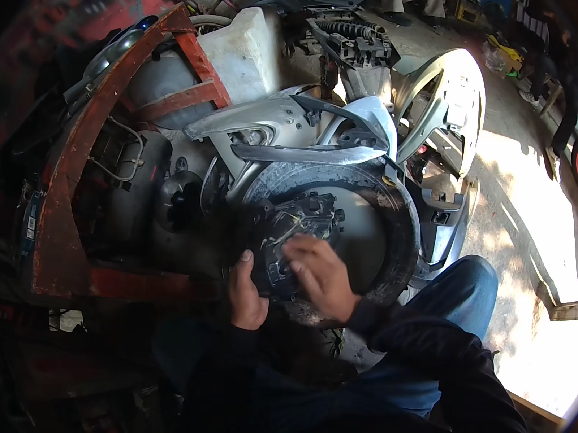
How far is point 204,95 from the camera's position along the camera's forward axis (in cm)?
74.4

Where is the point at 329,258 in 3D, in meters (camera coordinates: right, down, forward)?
(0.058, 0.060, 0.308)

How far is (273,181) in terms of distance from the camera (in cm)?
61.3

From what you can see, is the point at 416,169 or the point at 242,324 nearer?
the point at 242,324

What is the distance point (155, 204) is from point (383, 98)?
0.936 m

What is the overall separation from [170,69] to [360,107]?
755 mm

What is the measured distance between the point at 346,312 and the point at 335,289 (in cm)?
4.9

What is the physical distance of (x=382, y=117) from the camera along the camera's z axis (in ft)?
2.004

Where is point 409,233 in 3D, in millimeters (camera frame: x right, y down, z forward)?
(313, 41, 519)

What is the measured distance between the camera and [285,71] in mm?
1045

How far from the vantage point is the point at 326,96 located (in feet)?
2.999

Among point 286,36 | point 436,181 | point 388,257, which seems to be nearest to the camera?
point 388,257

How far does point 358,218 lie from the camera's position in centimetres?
65.9

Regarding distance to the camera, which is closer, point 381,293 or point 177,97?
point 381,293

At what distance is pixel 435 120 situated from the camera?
535mm

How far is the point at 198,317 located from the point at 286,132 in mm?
649

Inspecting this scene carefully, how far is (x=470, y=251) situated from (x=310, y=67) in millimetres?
1197

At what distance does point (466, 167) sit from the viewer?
0.649 meters

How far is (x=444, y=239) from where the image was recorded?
601 millimetres

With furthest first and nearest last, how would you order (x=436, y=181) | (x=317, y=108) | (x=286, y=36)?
1. (x=286, y=36)
2. (x=436, y=181)
3. (x=317, y=108)

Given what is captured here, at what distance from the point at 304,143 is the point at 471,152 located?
63.7 cm

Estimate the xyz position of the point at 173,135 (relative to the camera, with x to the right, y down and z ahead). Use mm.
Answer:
(-612, -434, 1012)

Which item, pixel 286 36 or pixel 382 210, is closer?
pixel 382 210
